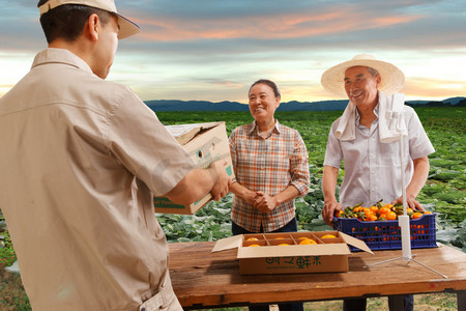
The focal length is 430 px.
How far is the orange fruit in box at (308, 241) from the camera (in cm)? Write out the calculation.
Opposite edges: (299, 242), (317, 242)
Physical span ≈ 9.0 cm
Span in pixels = 317 - 299 = 18 px
Depth = focal length × physical span / span in pixels = 430 × 9.0 / 18 = 215.0 cm
